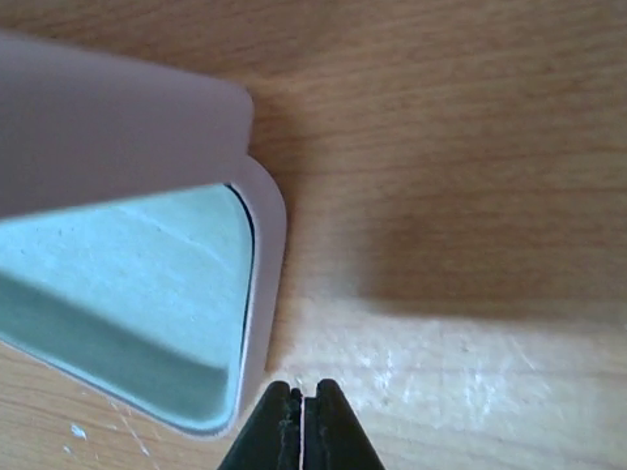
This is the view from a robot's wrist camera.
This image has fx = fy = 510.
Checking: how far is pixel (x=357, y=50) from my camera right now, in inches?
3.7 in
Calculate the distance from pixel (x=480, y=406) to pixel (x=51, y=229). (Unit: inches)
4.6 in
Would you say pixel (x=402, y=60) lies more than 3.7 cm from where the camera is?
yes
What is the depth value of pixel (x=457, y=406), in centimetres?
11.1 cm
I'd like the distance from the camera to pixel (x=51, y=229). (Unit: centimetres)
13.6 cm
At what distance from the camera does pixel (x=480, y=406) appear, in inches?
4.3 in
